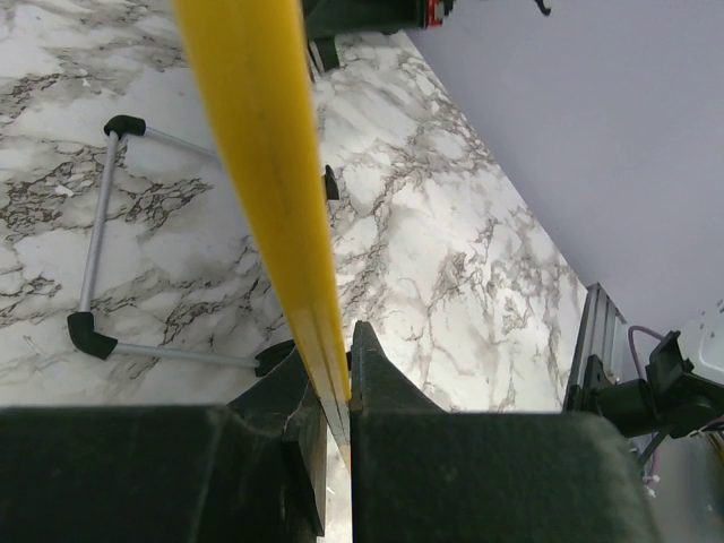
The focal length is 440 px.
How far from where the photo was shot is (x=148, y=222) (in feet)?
0.856

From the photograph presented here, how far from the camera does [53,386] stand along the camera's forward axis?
0.636ft

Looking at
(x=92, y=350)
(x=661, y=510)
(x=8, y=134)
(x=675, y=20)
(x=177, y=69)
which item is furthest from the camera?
(x=675, y=20)

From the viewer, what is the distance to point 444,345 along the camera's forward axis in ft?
1.321

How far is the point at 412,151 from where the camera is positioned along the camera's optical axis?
544 millimetres

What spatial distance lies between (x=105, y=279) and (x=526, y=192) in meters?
0.698

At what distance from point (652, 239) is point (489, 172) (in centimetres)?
28.9

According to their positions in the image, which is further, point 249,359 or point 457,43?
point 457,43

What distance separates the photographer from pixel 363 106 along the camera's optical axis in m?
0.511

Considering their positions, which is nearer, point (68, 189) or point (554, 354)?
point (68, 189)

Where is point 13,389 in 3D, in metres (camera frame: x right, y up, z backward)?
(-0.148, -0.047, -0.184)

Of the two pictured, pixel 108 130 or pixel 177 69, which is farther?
pixel 177 69

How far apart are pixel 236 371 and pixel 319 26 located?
0.768 ft

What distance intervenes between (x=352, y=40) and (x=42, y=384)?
540 mm

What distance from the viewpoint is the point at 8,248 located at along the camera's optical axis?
0.206 m

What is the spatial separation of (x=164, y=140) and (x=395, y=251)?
21.6 centimetres

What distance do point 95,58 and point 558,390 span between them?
0.540 meters

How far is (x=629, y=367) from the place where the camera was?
2.346 feet

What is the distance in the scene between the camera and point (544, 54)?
2.203 ft

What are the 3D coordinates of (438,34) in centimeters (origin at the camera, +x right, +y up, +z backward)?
(12.2, 40.3, -73.1)

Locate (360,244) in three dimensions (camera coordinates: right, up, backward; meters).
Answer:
(-0.004, 0.028, -0.388)

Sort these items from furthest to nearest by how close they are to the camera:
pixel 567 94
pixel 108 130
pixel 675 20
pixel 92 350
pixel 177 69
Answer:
pixel 567 94
pixel 675 20
pixel 177 69
pixel 108 130
pixel 92 350

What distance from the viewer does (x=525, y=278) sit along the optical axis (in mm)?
600
